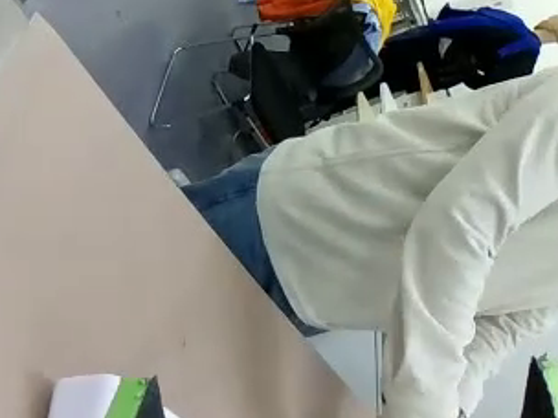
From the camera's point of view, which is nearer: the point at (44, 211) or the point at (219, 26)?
the point at (44, 211)
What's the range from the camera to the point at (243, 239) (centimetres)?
95.9 cm
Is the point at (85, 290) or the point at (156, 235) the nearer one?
the point at (85, 290)
